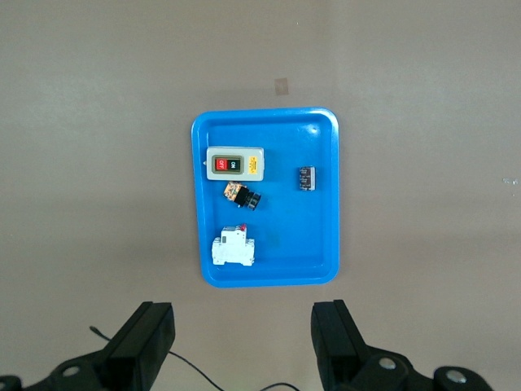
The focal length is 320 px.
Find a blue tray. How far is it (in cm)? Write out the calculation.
Pixel: (294, 226)
Endpoints: (264, 109), (270, 285)
Apparent size = √((270 − 264)² + (285 − 109)²) = 176 px
Real size ≈ 33.2 cm
Distance = focal length × real size / apparent size = 320 × 33.2 / 176 = 60.4 cm
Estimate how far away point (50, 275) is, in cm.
64.4
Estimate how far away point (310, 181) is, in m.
0.579
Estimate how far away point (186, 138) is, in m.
0.596
